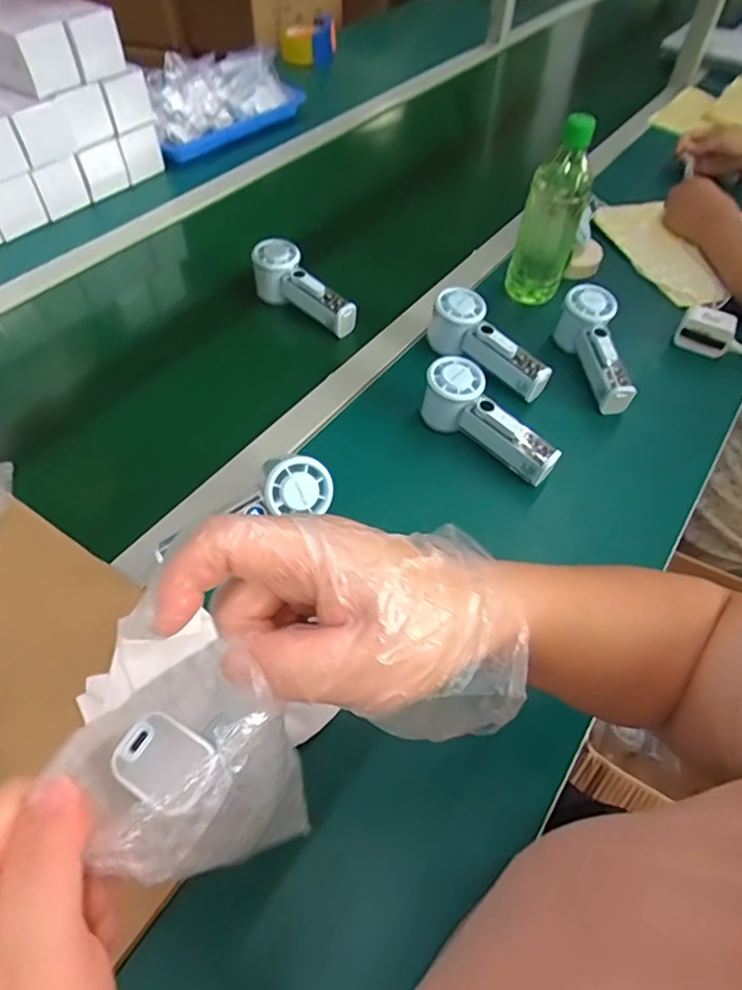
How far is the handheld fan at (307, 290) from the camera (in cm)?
69.9
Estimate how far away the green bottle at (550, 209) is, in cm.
69.7
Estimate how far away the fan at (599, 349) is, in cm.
65.5
